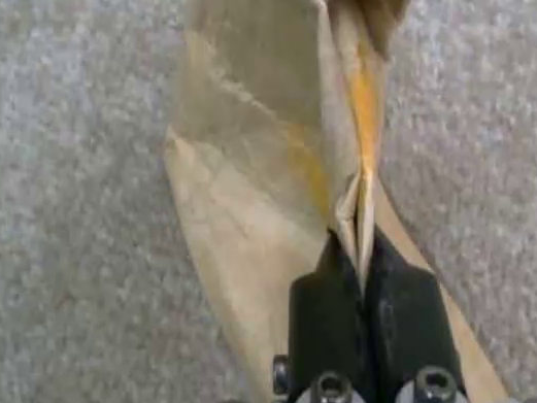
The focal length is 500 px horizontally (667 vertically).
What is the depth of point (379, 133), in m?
0.13
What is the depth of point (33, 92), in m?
0.14
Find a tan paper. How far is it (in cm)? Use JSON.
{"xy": [258, 33], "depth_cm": 11.9}
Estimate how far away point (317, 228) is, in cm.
13.5
